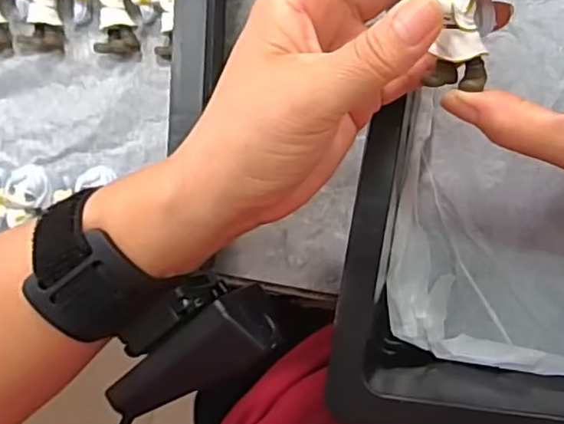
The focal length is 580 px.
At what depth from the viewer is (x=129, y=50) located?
38.1 cm

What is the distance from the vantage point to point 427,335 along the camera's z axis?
0.33 meters

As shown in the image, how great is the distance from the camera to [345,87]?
19.2 cm

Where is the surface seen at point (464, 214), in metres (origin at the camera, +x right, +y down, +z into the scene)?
(0.113, 0.002, 0.341)

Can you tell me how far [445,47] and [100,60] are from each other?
0.25 meters

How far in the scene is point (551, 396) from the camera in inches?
11.93

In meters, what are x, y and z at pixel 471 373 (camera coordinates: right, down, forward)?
(0.111, 0.094, 0.326)

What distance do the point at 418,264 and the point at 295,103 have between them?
181 millimetres

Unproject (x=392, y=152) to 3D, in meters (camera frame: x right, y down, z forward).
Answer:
(0.055, -0.029, 0.274)

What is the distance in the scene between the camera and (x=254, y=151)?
0.20m

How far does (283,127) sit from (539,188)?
8.20 inches

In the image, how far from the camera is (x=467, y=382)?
1.062ft

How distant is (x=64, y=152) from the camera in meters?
0.40

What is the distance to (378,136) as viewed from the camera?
274 millimetres

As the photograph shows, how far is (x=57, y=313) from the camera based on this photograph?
23.8cm
